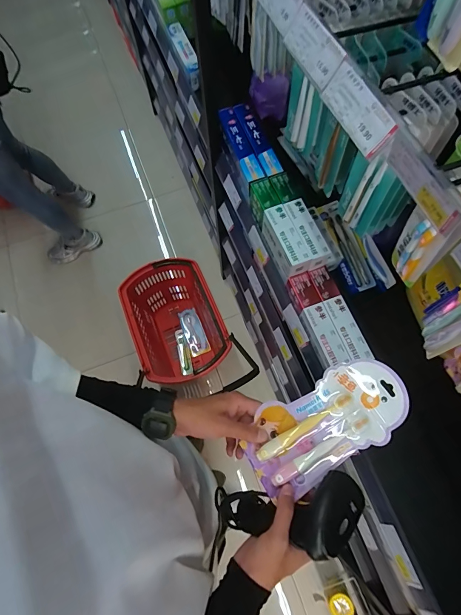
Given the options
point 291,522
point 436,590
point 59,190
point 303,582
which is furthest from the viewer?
point 59,190

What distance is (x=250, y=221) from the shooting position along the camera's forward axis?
0.84 metres

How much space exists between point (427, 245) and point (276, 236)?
1.095 ft

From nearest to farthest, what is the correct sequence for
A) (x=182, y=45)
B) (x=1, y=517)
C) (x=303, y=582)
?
(x=1, y=517) → (x=182, y=45) → (x=303, y=582)

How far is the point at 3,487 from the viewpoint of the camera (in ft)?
0.69

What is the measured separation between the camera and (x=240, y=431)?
43.4 centimetres

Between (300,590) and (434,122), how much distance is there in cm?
150.8

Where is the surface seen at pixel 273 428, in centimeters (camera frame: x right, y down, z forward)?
(5.6, 16.0, 44.7)

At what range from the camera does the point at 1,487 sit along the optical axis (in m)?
0.21

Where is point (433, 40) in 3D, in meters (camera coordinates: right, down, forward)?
(0.161, -0.211, 0.268)

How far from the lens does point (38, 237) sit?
1.66m

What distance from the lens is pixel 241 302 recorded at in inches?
60.54

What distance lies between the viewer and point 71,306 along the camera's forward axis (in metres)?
1.73

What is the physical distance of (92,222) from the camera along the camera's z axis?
5.806 ft

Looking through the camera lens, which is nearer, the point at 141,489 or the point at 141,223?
the point at 141,489

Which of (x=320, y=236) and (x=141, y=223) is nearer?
(x=320, y=236)

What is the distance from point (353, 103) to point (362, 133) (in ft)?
0.11

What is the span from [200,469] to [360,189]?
1.644ft

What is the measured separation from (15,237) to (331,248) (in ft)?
5.18

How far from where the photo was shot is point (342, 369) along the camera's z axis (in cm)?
44.9

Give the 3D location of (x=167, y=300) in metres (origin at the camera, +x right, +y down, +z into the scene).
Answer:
(-0.281, -0.029, 1.505)

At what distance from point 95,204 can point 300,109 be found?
58.01 inches

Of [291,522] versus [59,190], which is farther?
[59,190]
